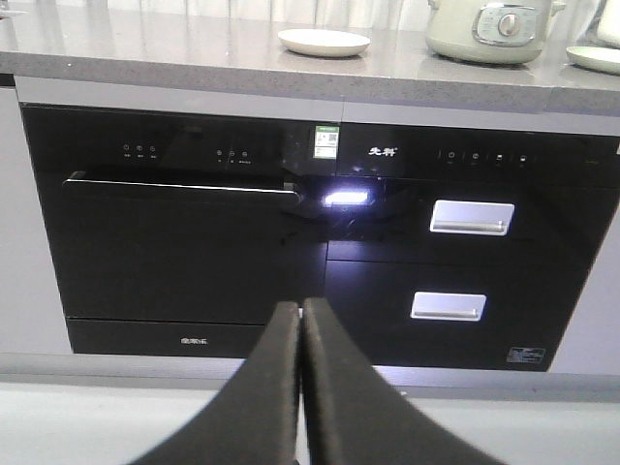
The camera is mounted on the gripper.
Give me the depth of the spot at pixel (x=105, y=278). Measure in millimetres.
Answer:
Approximately 1043 millimetres.
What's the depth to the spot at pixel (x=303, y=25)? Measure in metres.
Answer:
Approximately 1.368 metres.
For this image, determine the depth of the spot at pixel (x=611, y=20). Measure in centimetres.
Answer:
Approximately 130.5 centimetres.
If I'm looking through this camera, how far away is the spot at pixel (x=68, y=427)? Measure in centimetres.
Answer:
Approximately 111.3 centimetres.
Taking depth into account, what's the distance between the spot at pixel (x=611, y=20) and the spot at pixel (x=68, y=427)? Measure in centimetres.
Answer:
Approximately 171.6 centimetres.
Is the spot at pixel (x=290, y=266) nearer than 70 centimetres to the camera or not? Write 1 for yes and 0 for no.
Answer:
0
